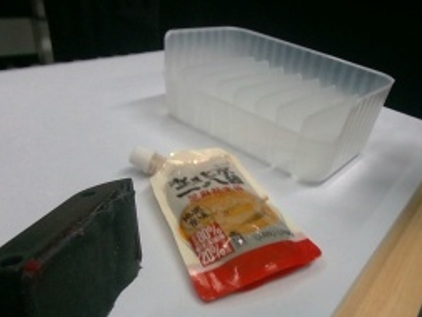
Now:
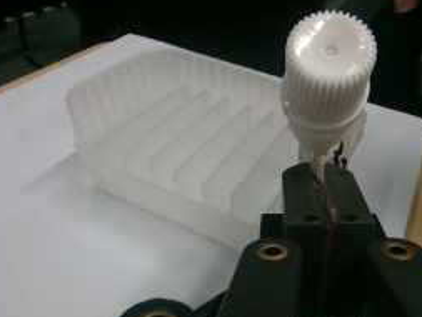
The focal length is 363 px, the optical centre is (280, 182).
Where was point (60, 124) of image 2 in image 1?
[146, 80]
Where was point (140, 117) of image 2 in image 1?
[215, 65]
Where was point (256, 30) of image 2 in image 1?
hidden
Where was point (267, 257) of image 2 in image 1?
on the gripper
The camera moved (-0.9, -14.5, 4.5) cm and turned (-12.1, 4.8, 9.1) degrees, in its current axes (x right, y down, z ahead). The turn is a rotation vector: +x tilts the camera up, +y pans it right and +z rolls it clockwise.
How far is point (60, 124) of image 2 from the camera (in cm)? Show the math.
Same point in image 1: (146, 80)
Lens distortion: small
Corrected for the turn = (146, 80) rotated by (12.1, -4.8, -9.1) degrees = (74, 14)
Parallax in y = 14 - 124 = -110 px
Pixels from centre = 14 - 182 = -168 px
Depth = (focal length × move down - pixels from centre × move ahead) / parallax = (363 × (-14.5) - (-168) × 4.5) / (-110) = (-5263.5 - (-756)) / (-110) = -4507.5 / (-110) = 41.0 cm
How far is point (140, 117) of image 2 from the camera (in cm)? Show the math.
Same point in image 1: (215, 65)
Lens distortion: small
Corrected for the turn = (215, 65) rotated by (12.1, -4.8, -9.1) degrees = (149, -14)
Parallax in y = -14 - 117 = -131 px
Pixels from centre = -14 - 182 = -196 px
Depth = (focal length × move down - pixels from centre × move ahead) / parallax = (363 × (-14.5) - (-196) × 4.5) / (-131) = (-5263.5 - (-882)) / (-131) = -4381.5 / (-131) = 33.4 cm
